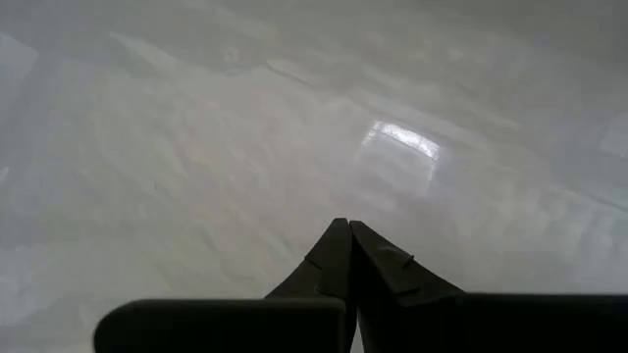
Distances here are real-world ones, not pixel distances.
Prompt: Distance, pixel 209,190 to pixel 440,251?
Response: 11cm

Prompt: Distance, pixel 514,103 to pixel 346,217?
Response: 8cm

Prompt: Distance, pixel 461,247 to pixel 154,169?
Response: 16cm

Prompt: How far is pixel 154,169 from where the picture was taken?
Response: 17cm

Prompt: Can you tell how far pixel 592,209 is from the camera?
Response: 12cm

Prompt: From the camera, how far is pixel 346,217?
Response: 14cm

